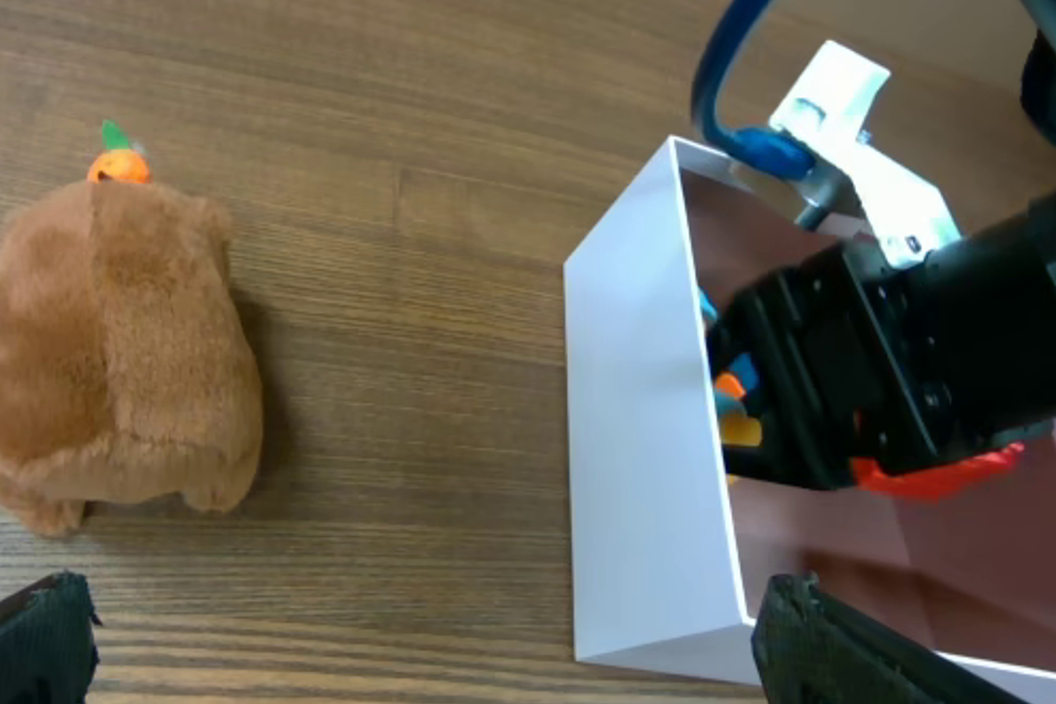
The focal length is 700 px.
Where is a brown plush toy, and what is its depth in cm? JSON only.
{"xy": [116, 380], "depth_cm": 17.4}
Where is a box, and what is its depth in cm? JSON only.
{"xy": [973, 568], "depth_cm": 29.7}
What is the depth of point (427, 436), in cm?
28.1
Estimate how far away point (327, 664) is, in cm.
22.9
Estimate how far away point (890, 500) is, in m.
0.336
